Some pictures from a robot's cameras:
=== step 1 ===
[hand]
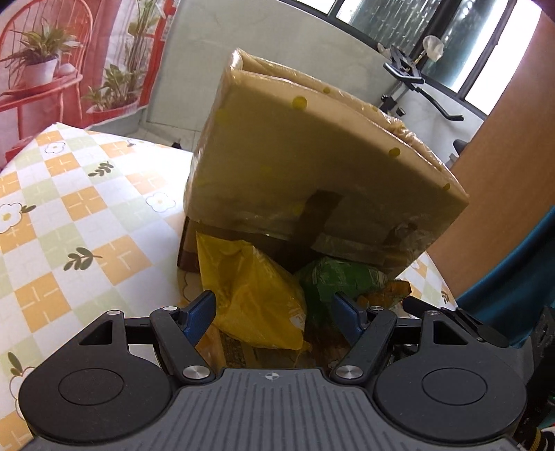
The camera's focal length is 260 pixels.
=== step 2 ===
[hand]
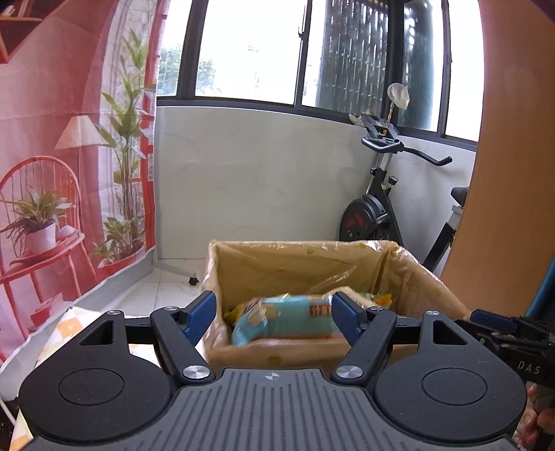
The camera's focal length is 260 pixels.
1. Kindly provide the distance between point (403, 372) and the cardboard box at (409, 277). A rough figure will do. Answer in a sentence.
A string stretched from point (403, 372) to the cardboard box at (409, 277) would measure 11 inches.
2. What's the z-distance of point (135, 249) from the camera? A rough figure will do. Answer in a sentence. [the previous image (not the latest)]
Point (135, 249) has a depth from the camera of 10 inches.
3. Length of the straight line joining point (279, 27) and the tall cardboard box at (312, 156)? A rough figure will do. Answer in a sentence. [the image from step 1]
The straight-line distance between point (279, 27) and the tall cardboard box at (312, 156) is 58 inches.
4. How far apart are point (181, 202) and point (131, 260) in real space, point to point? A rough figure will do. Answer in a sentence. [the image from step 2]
From point (181, 202) to point (131, 260) it is 19 inches.
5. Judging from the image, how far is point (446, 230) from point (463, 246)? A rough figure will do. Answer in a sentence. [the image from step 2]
Going straight from point (446, 230) to point (463, 246) covers 13 inches.
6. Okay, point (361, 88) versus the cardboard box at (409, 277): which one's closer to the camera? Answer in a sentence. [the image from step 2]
Of the cardboard box at (409, 277) and point (361, 88), the one nearer the lens is the cardboard box at (409, 277).
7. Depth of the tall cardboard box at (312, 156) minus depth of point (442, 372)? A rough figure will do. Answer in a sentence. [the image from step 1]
The tall cardboard box at (312, 156) is farther from the camera than point (442, 372) by 5 inches.
